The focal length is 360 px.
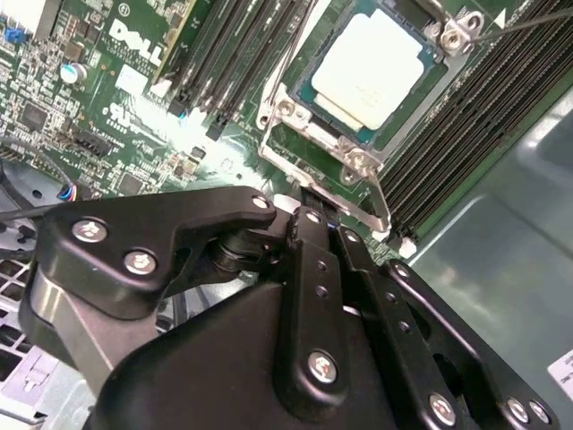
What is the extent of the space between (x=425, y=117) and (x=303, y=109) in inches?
2.58

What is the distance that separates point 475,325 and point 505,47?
134 mm

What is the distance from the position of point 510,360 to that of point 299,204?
0.103 m

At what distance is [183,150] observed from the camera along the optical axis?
196mm

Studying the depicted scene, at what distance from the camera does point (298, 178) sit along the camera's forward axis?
16.6 centimetres

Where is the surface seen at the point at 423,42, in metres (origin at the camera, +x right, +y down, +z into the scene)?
(0.067, -0.082, 0.169)

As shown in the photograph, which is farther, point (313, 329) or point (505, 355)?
point (505, 355)

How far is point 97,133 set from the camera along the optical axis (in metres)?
0.192

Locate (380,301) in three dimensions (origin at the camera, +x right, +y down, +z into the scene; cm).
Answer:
(2.4, 2.3, 9.0)

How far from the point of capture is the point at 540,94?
18.0 cm

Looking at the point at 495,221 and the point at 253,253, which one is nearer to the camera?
the point at 253,253

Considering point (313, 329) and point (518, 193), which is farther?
point (518, 193)

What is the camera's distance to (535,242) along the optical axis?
15.6cm

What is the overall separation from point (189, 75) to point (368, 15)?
9.0 centimetres

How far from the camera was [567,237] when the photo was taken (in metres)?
0.145

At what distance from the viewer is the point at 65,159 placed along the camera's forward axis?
199 millimetres

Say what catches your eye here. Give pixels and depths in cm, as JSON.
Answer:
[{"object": "cpu", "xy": [372, 67], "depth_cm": 17.0}]

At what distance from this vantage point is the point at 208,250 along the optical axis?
0.109 meters
